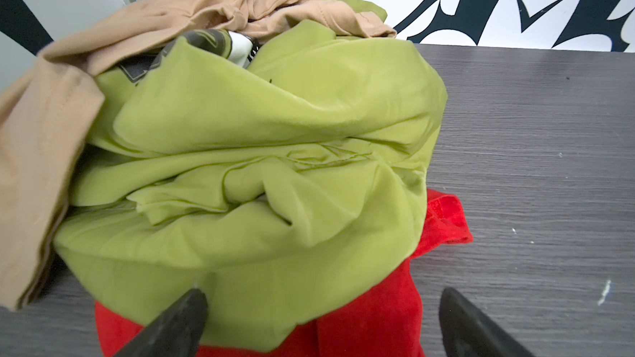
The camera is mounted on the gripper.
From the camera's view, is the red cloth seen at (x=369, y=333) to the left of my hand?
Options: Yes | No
No
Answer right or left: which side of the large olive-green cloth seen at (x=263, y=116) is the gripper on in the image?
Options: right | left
right
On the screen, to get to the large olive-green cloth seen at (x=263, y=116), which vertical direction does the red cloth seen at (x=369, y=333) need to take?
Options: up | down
up
